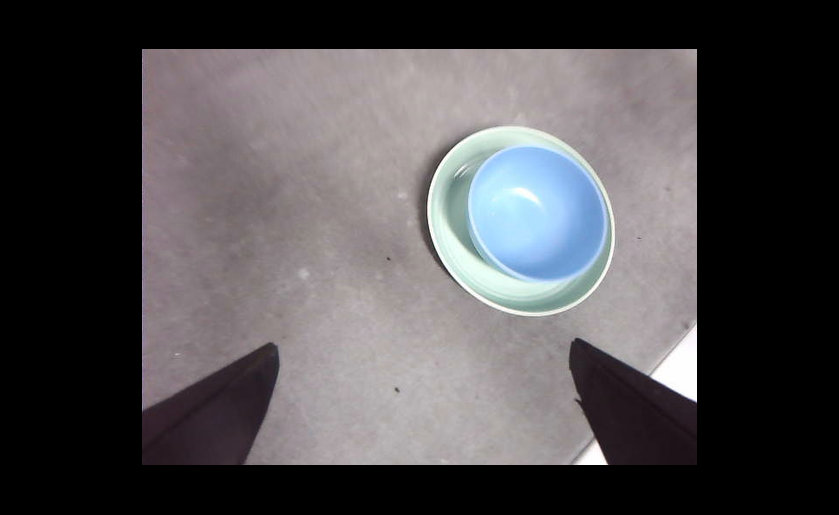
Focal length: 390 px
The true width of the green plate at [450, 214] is 20.1 cm.
